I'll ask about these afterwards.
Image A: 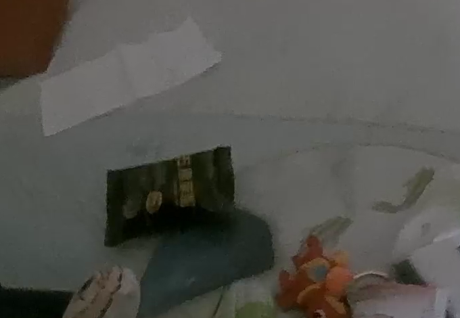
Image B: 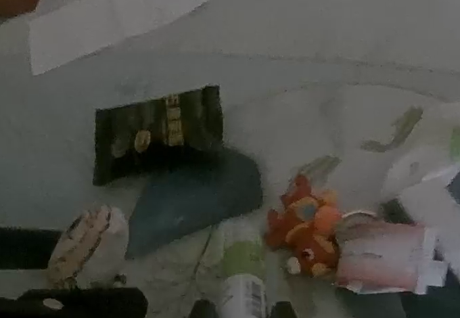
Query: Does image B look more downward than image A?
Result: yes
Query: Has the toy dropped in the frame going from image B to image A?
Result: yes
